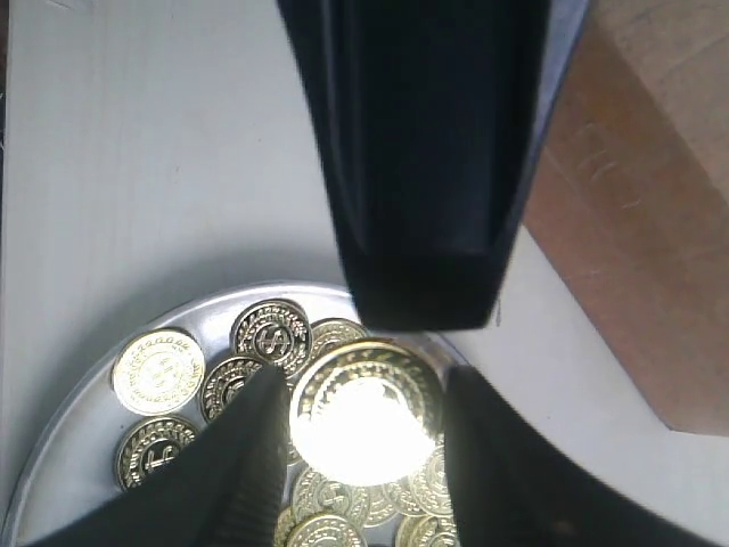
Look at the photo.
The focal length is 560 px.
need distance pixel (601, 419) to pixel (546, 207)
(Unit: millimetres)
about 107 mm
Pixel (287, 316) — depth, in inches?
about 9.4 in
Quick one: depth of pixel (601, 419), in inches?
about 10.8 in
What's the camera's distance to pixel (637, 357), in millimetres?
about 269 mm
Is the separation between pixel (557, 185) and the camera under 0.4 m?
yes
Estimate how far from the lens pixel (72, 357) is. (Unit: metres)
about 0.222 m
